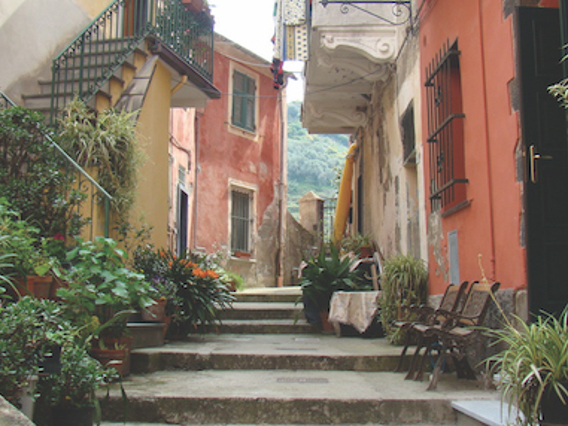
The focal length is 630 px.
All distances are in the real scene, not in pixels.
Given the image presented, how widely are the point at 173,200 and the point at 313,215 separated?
6.99m

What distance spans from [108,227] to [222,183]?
934 centimetres

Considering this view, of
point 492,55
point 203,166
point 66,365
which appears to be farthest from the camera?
point 203,166

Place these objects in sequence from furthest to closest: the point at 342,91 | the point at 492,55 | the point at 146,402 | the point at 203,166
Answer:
the point at 203,166 → the point at 342,91 → the point at 492,55 → the point at 146,402

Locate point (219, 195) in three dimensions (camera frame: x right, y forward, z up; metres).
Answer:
(-1.58, 15.64, 0.42)

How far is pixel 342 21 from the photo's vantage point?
8580 millimetres

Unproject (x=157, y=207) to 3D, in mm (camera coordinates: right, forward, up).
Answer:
(-1709, 8547, 69)

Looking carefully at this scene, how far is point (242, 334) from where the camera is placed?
25.1 ft

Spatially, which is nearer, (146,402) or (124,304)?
(146,402)

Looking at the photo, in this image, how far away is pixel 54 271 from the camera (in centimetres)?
468

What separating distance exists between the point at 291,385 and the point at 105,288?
1549mm

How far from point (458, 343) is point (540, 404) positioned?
5.53ft

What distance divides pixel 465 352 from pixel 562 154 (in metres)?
1.70

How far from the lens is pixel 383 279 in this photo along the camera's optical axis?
6.96 metres

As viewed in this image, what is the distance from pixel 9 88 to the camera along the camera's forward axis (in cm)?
837

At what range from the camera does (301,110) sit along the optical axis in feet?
42.2

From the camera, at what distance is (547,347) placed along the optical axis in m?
2.86

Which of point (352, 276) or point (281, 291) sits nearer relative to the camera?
point (352, 276)

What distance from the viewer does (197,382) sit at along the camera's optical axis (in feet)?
15.6

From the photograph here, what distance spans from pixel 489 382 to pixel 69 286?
3.16m

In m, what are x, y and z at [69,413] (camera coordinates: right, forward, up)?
(-1.12, 3.30, -1.05)

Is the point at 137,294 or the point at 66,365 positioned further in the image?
the point at 137,294

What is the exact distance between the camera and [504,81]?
4.58 metres
